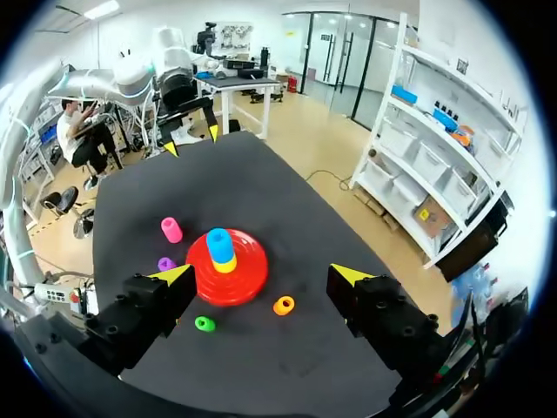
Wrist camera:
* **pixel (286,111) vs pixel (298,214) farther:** pixel (286,111)
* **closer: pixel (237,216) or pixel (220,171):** pixel (237,216)
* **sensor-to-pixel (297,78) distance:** 376.2 cm
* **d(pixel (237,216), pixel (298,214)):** 15.9 cm
